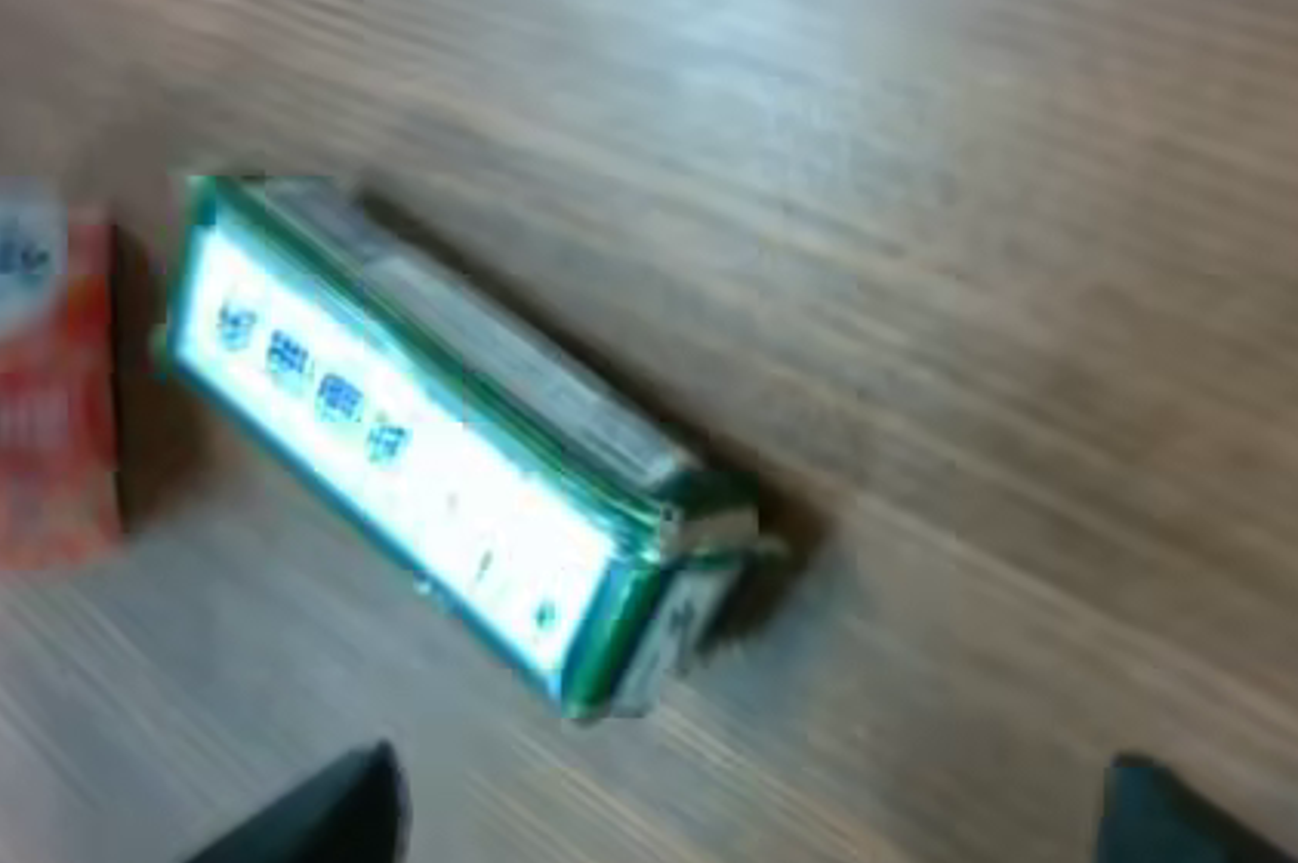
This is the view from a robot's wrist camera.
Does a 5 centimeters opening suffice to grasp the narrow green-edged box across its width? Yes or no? yes
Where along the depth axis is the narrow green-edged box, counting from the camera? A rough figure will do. around 12 centimeters
